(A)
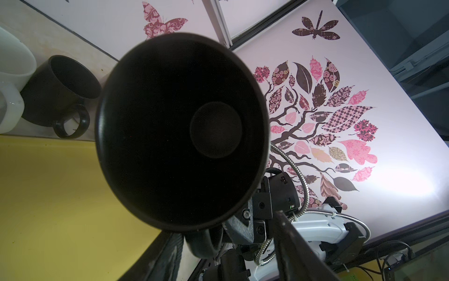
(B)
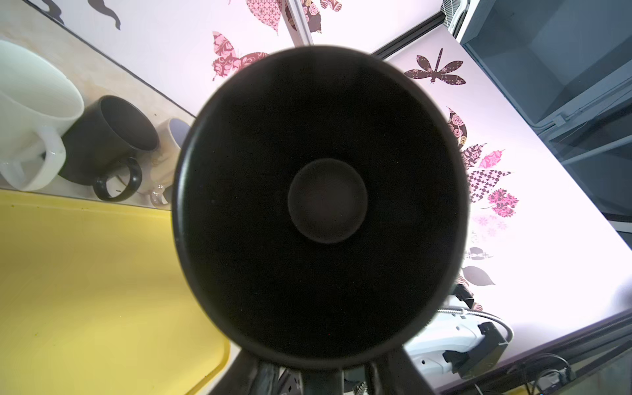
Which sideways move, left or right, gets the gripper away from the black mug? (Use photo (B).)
right
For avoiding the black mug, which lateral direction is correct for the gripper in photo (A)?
right
